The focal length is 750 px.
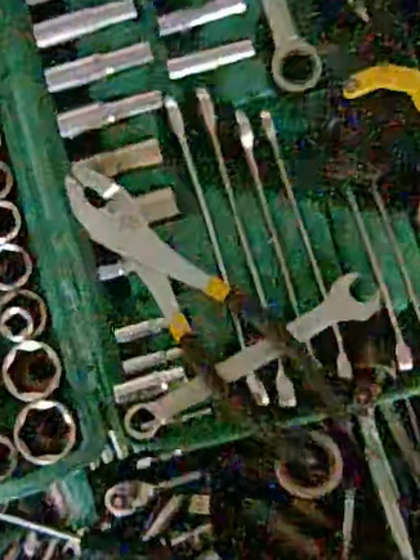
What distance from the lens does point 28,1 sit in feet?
1.750

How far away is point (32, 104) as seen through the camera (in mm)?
520

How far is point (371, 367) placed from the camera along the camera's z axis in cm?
50.7

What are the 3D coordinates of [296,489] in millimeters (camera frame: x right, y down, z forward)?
(73, 178, 655)

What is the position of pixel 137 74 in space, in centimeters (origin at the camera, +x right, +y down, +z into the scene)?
(-5.3, -14.8, 53.0)

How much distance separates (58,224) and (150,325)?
3.68 inches

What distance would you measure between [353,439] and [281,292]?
0.194m

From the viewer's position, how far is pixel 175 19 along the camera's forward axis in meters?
0.537

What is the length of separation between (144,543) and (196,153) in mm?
349

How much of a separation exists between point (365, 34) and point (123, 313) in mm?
260

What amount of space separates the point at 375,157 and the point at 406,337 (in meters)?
0.123

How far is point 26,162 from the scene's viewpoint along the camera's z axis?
513 mm

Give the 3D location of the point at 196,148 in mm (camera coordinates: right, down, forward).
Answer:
(-10, -93, 526)

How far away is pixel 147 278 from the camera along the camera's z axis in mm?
512

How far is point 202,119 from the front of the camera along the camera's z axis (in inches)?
20.84

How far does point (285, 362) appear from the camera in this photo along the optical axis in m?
0.509

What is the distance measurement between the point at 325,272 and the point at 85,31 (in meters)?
0.243

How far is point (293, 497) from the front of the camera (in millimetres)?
655
